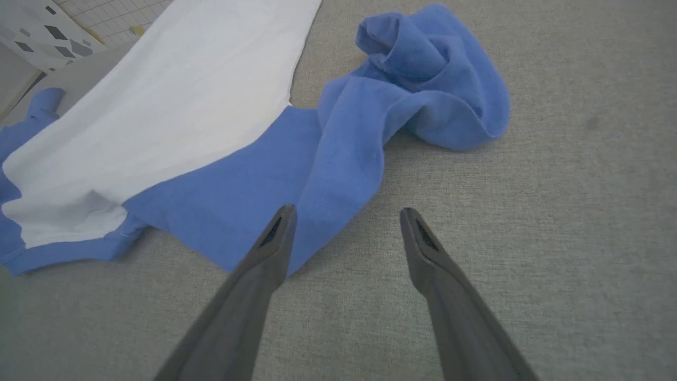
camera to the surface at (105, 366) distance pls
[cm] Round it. 17 centimeters
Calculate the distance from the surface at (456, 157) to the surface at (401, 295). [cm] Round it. 9 centimeters
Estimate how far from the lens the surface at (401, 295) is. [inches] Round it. 5 inches
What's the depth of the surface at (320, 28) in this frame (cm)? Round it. 26 centimeters
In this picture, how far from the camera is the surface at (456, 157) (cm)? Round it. 17 centimeters
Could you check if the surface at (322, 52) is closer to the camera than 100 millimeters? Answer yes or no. no
